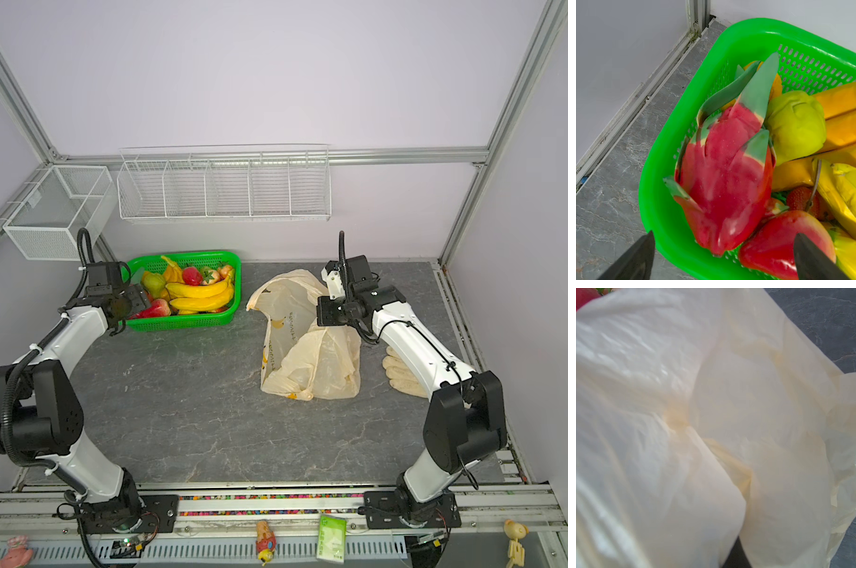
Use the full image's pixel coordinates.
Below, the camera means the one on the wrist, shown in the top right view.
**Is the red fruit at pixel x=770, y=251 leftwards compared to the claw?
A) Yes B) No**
B) No

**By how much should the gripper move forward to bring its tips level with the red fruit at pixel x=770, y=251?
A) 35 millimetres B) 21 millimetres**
B) 21 millimetres

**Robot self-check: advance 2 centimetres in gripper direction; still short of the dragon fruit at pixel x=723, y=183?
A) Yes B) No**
A) Yes

